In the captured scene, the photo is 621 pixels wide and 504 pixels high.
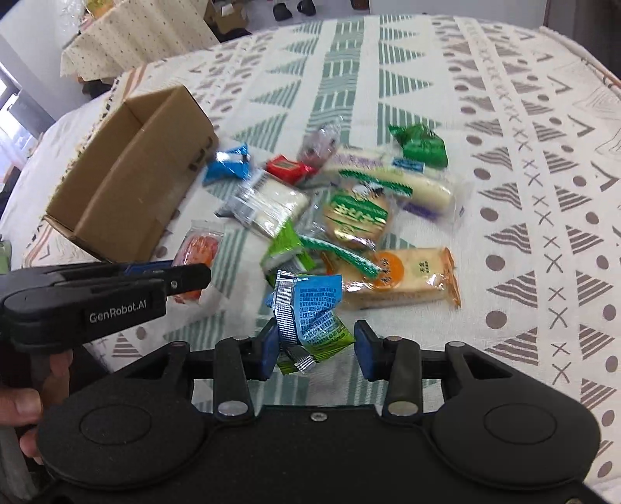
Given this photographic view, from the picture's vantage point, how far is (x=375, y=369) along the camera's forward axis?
9.3 centimetres

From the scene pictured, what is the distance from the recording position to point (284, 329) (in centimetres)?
13.0

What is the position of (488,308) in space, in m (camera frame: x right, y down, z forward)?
(0.129, 0.041, 0.190)

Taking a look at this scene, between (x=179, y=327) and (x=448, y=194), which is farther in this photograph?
(x=179, y=327)

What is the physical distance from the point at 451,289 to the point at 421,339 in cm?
4.2

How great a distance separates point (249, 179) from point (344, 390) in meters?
0.202

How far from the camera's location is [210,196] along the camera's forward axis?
0.307m

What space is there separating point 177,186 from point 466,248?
0.983ft

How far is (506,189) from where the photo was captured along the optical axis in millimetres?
230

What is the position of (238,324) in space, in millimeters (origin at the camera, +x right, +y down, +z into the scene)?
(-68, 59, 237)

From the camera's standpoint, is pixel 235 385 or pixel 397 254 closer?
pixel 235 385

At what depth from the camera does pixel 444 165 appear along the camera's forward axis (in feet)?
0.828

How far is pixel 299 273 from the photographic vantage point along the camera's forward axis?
0.211 meters

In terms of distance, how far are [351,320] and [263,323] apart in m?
0.073

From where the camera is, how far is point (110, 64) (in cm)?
60.2

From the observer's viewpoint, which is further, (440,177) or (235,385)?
(440,177)

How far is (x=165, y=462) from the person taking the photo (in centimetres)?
3.6
